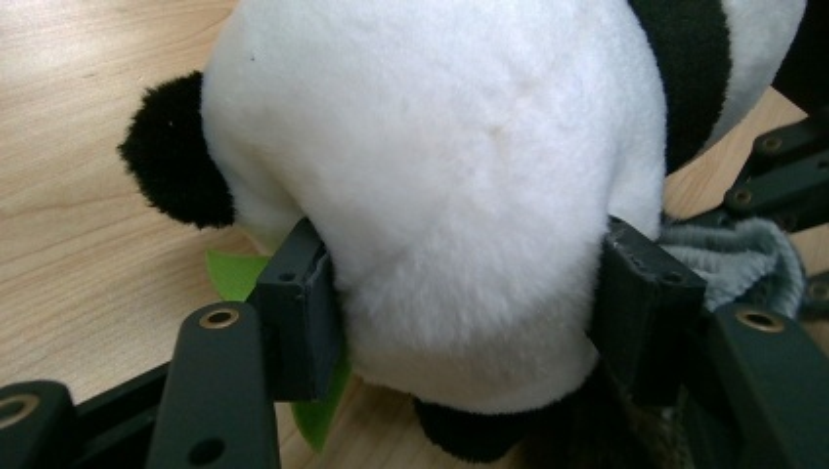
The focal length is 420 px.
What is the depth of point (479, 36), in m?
0.075
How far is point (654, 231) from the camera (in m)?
0.105
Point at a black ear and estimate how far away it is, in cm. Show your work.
Location: (182, 182)
Endpoints: (154, 89), (188, 221)
Apparent size = √((188 − 154)² + (221 − 89)²) = 136 px
True size ≈ 3.2 cm
Distance = focal length × true size ÷ apparent size = 420 × 3.2 ÷ 136 = 9.9 cm
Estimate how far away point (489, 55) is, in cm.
7.5
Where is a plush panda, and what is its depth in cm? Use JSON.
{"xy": [456, 127], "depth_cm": 7.5}
